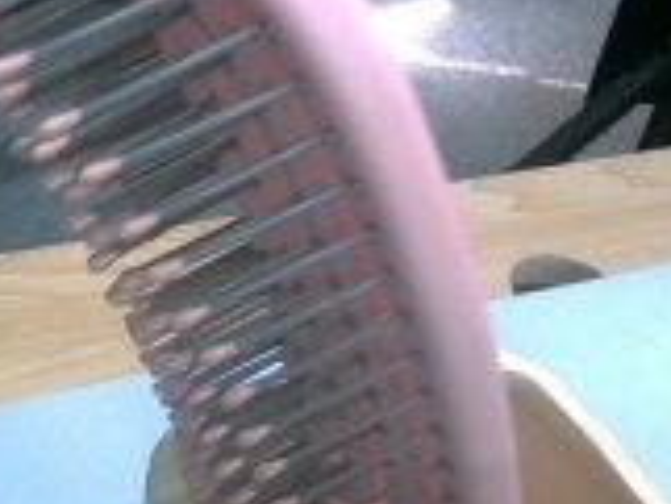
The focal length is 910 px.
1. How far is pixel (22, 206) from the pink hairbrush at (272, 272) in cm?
130.4
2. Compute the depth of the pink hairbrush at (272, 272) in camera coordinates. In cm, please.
8.1
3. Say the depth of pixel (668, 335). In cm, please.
36.6
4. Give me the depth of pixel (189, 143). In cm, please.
7.6
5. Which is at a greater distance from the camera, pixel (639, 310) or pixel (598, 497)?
pixel (639, 310)
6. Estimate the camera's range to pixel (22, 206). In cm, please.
130.0
